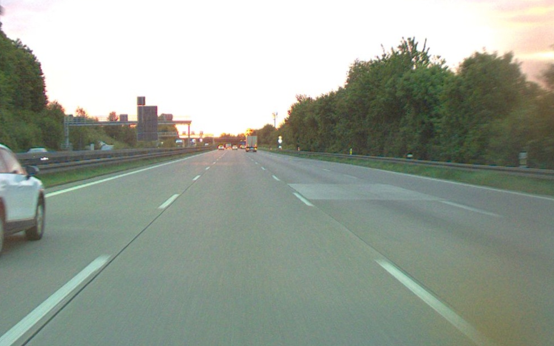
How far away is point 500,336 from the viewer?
7.32m

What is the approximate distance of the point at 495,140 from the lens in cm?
4600

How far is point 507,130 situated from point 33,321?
41.9m

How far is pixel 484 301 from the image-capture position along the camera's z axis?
8957 mm

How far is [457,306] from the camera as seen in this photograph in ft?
28.2

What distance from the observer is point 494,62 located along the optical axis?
53.3 meters

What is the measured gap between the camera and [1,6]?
30.2 m

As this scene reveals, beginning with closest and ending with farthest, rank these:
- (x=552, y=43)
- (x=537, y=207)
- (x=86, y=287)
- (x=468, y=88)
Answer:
(x=86, y=287), (x=537, y=207), (x=552, y=43), (x=468, y=88)

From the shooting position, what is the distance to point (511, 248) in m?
13.6

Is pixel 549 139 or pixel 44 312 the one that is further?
pixel 549 139

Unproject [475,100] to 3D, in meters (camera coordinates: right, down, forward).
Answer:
(12.32, -4.32, 56.22)

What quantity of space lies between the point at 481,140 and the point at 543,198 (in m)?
27.1

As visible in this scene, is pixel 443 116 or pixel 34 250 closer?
pixel 34 250

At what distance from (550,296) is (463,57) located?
170 feet

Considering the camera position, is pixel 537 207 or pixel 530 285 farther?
pixel 537 207

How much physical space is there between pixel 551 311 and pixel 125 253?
20.2 ft

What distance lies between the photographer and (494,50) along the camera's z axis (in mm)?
53666

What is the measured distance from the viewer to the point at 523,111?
4571 centimetres

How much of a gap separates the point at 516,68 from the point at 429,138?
11751 millimetres

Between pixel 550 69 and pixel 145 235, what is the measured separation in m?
31.4

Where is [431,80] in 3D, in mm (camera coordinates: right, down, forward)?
(11912, -6808, 69409)

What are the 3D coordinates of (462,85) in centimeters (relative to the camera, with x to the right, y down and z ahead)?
(1169, -530, 5691)

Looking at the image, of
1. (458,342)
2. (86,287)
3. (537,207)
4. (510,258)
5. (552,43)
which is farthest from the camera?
(552,43)
